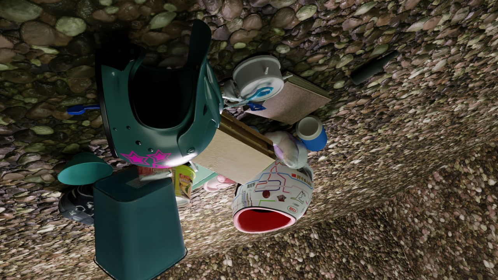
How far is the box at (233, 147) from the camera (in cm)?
85.3
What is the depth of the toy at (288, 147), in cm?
105.7
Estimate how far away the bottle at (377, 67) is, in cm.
89.8
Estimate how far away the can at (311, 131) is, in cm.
110.6
